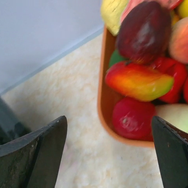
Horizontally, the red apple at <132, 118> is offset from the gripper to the right.
